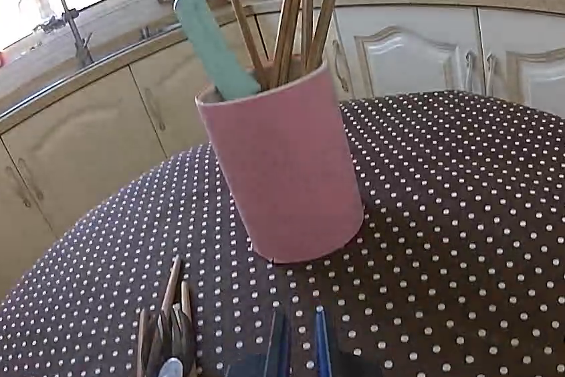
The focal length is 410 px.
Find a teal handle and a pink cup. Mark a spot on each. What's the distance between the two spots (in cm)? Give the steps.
Teal handle: at (234, 84), depth ≈ 24.6 cm
Pink cup: at (279, 144), depth ≈ 21.4 cm
Offset across the image ≈ 5.4 cm
Depth offset = 24.6 − 21.4 = 3.2 cm
Distance = √(offset across the image² + depth offset²) = √(5.4² + 3.2²) = 6.3 cm
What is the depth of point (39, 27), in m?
1.254
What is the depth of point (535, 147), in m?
0.293
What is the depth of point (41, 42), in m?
1.297
